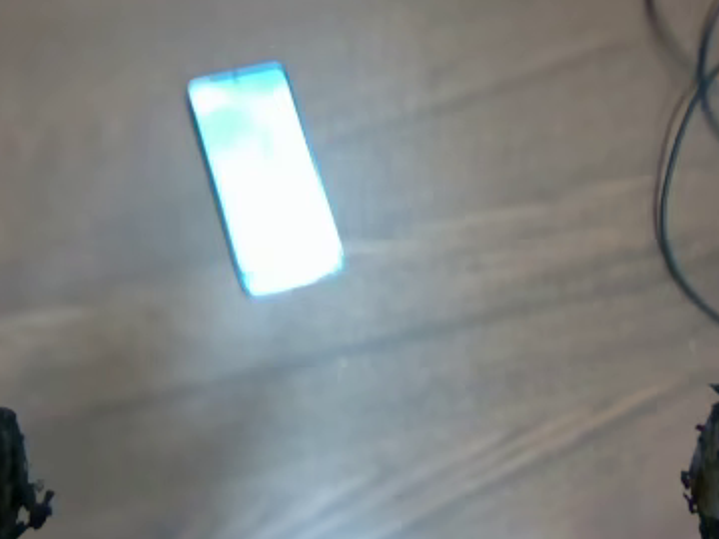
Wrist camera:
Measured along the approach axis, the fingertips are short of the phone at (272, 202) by 35 cm.
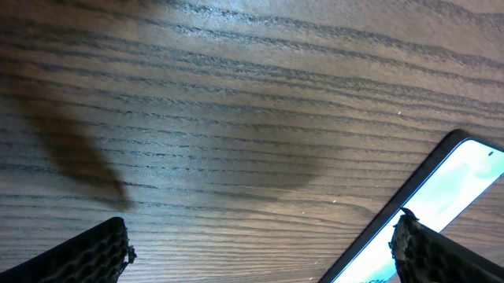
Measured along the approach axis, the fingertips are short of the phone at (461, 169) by 6 cm.
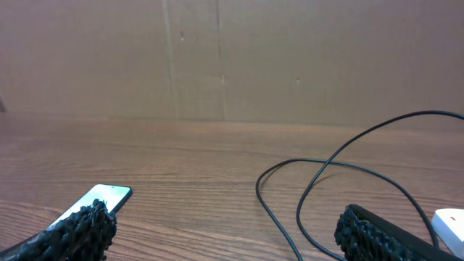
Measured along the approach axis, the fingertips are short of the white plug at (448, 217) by 15 cm.
